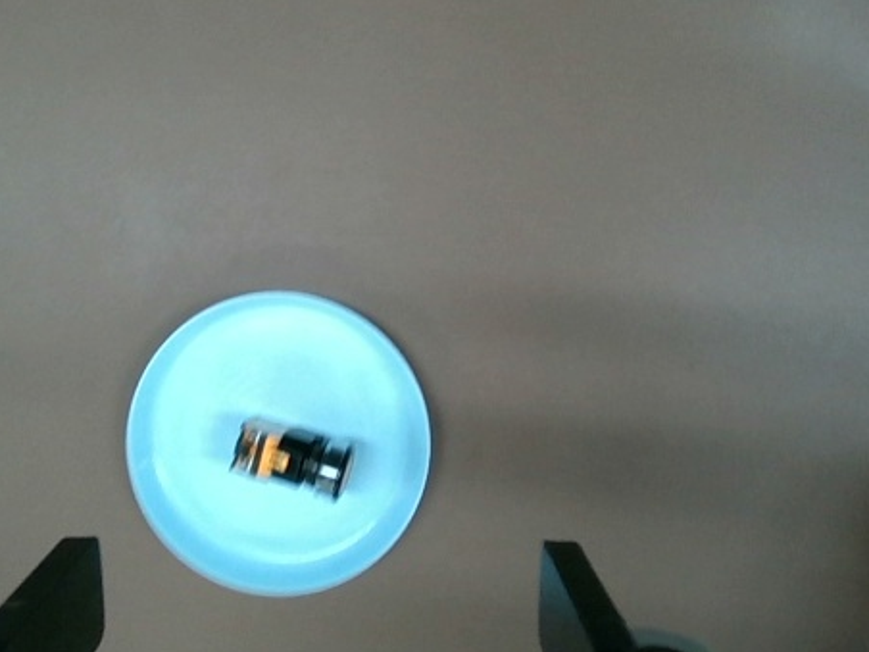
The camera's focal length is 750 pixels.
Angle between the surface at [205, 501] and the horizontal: 4°
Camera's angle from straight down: 5°
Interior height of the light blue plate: 1.3 cm
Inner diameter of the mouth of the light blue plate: 17.8 cm
